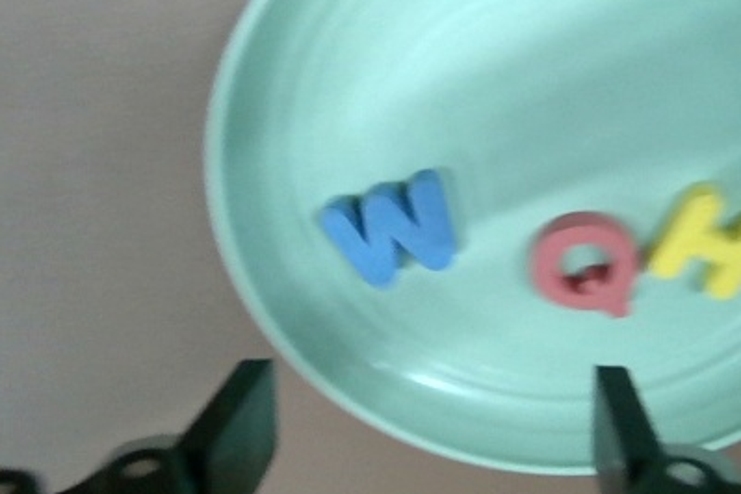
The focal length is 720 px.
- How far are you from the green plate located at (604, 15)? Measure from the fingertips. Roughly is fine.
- about 110 mm
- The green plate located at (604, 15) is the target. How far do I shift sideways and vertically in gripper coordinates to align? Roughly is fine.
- 44 mm right and 94 mm up
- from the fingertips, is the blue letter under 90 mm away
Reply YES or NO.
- YES
